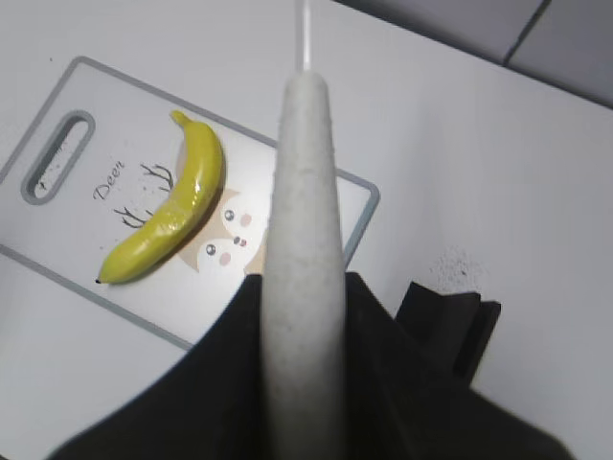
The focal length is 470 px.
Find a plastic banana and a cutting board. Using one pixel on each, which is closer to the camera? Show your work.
Plastic banana: at (182, 211), depth ≈ 44.4 cm
Cutting board: at (92, 168), depth ≈ 49.2 cm
Compare the depths: 44.4 < 49.2
Closer to the camera: plastic banana
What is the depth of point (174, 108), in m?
0.498
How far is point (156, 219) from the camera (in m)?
0.444
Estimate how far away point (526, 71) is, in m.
0.486
